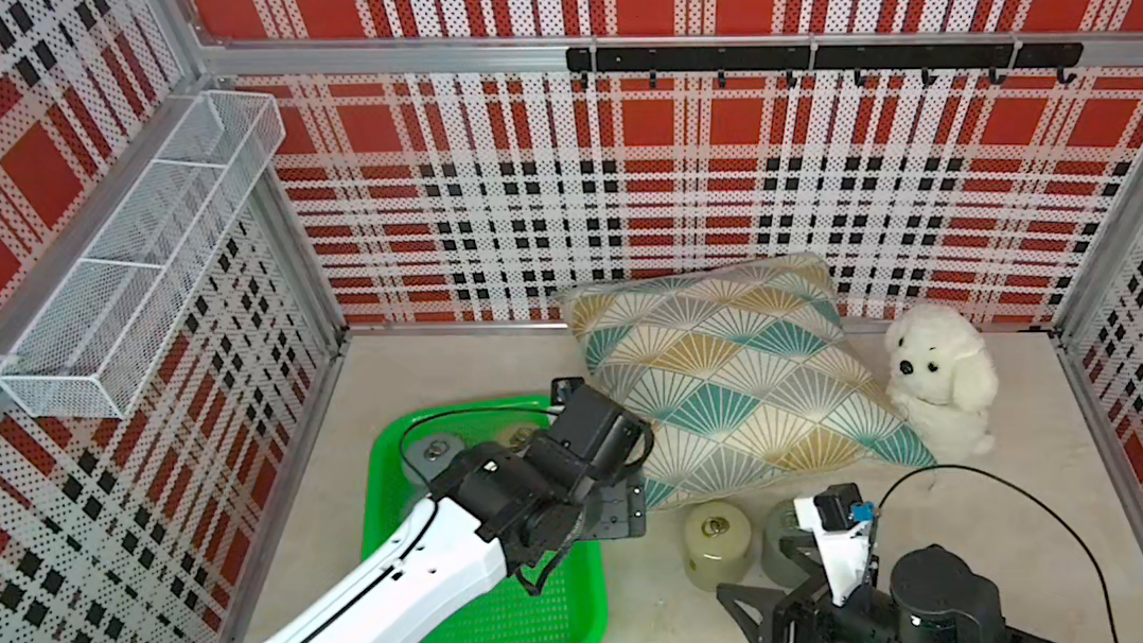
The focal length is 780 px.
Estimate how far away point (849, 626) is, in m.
0.627
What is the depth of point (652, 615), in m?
0.929
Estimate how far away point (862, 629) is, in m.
0.621
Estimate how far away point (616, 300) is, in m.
1.074
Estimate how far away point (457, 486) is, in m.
0.523
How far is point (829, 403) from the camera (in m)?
0.947
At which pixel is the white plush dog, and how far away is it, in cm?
(942, 375), 93.8 cm
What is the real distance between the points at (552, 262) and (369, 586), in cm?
81.5
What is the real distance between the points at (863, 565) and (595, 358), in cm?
49.6
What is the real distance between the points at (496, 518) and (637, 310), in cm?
57.9
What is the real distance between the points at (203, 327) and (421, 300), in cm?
35.8
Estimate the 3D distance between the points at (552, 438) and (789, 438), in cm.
42.2
